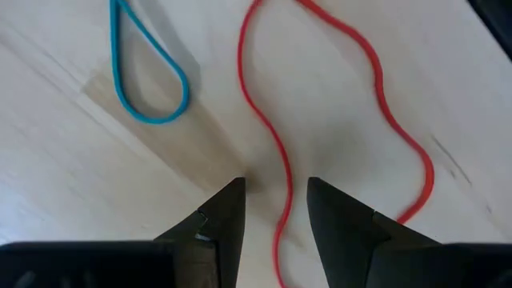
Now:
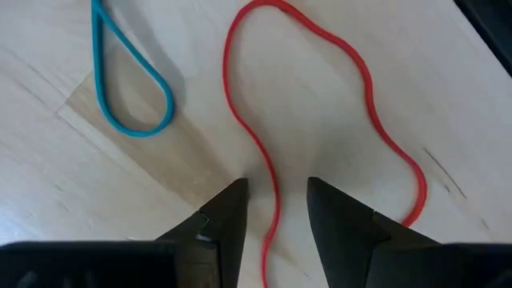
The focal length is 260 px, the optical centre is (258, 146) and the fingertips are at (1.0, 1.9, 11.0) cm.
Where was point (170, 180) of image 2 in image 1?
[184, 167]
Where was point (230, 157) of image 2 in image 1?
[244, 144]
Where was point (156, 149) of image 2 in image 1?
[171, 136]
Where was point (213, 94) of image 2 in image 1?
[227, 82]
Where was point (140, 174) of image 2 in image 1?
[156, 159]
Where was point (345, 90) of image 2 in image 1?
[356, 80]
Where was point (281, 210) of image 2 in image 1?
[293, 199]
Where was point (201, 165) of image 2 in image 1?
[214, 152]
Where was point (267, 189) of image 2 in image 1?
[279, 177]
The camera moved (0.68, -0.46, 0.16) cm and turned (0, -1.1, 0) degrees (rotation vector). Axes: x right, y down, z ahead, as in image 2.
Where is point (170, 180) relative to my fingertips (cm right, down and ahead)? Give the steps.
Same point in image 1: (184, 167)
Lens distortion: small
With the camera's turn undone = (184, 167) rotated by (0, 1.1, 0) degrees = (189, 167)
Shift in x = 189 - 170 = 19 px
Pixels from centre = 189 - 258 = -69 px
Depth = (focal length * move right - pixels from centre * move ahead) / shift = (260 * 0.68 - (-69) * 0.16) / 19 = (176.8 - (-11.04)) / 19 = 187.84 / 19 = 9.9 cm
Right of the camera = (x - centre x) * depth / focal length = (170 - 258) * 9.9 / 260 = -3.4 cm
Down from the camera = (y - centre y) * depth / focal length = (180 - 146) * 9.9 / 260 = 1.3 cm
Offset = (right, down, depth) - fingertips = (-3.4, 1.3, 9.9) - (1.0, 1.9, 11.0) = (-4.4, -0.6, -1.1) cm
Between the fingers? maybe
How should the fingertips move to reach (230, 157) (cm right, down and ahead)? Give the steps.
Same point in image 1: (244, 144)
Lens distortion: small
With the camera's turn undone = (244, 144) rotated by (0, 1.1, 0) degrees = (249, 144)
Shift in x = 249 - 230 = 19 px
Pixels from centre = 249 - 258 = -9 px
Depth = (focal length * move right - pixels from centre * move ahead) / shift = (260 * 0.68 - (-9) * 0.16) / 19 = (176.8 - (-1.44)) / 19 = 178.24 / 19 = 9.4 cm
Right of the camera = (x - centre x) * depth / focal length = (230 - 258) * 9.4 / 260 = -1.0 cm
Down from the camera = (y - centre y) * depth / focal length = (157 - 146) * 9.4 / 260 = 0.4 cm
Offset = (right, down, depth) - fingertips = (-1.0, 0.4, 9.4) - (1.0, 1.9, 11.0) = (-2.0, -1.5, -1.6) cm
Between the fingers? no
